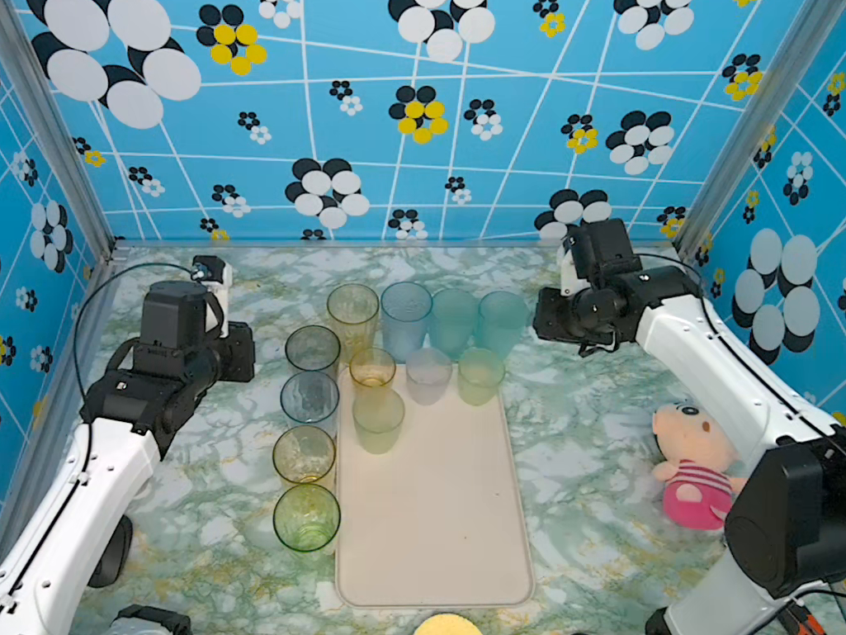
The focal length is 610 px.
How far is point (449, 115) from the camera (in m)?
1.057
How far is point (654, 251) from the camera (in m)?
1.229
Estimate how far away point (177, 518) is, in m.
0.888
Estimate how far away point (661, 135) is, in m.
1.070
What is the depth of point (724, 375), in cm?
52.2
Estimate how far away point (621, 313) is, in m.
0.628
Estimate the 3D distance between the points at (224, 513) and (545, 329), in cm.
52.7
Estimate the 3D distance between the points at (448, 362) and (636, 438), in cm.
32.3
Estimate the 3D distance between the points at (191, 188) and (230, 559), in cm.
67.6
